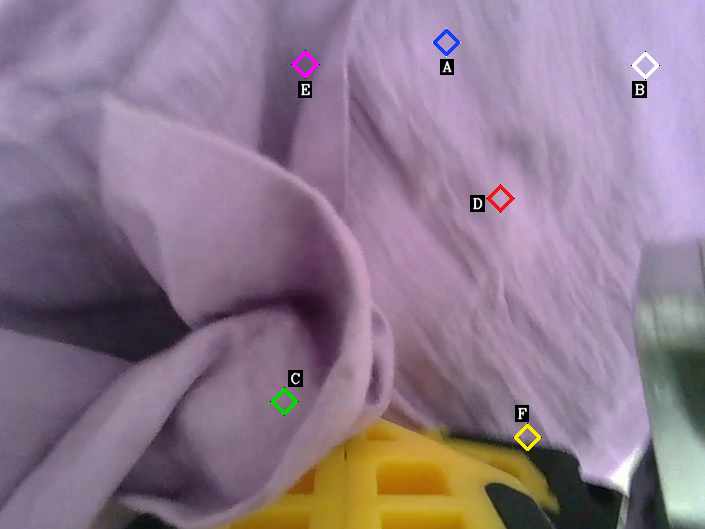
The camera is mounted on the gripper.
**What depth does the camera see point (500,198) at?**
around 163 millimetres

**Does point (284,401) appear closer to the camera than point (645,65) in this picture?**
yes

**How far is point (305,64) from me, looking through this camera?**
around 125 millimetres

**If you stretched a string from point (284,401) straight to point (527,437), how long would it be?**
around 150 millimetres

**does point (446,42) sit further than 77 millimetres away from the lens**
yes

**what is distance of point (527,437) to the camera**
around 185 millimetres

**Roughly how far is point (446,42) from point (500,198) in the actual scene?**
around 56 millimetres

